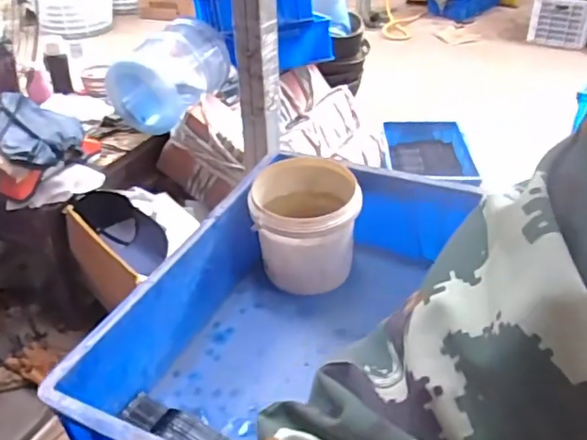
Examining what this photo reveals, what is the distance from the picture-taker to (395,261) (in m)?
0.91

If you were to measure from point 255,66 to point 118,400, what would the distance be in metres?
1.02

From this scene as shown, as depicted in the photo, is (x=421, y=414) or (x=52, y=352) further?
(x=52, y=352)

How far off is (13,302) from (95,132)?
27.04 inches

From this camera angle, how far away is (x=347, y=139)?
232.8cm

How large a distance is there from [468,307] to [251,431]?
0.56 meters

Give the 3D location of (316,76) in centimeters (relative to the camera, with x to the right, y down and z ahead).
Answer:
(9.7, -60.0, 239.1)

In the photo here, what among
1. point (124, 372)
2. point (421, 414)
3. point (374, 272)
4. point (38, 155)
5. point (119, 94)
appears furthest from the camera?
point (119, 94)

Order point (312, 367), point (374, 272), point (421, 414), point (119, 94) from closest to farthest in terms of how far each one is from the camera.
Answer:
point (421, 414), point (312, 367), point (374, 272), point (119, 94)

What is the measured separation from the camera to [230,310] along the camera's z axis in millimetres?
864

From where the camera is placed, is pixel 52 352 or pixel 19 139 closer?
pixel 19 139

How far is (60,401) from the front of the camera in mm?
565

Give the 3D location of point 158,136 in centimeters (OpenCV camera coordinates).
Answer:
(-45.5, -28.3, 192.4)

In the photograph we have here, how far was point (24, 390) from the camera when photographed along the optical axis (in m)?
1.57

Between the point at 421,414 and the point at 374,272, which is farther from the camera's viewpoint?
the point at 374,272

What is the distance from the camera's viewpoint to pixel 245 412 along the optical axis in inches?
28.69

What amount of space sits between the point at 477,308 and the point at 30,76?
2270mm

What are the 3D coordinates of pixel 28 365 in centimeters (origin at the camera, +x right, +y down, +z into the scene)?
(-72.6, 39.7, 158.2)

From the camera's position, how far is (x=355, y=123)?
2.40 m

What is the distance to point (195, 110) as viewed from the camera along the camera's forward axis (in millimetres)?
1861

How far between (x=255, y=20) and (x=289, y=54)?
671 mm

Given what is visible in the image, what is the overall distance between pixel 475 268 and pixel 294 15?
1.95m

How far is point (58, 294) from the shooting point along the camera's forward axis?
7.118 ft
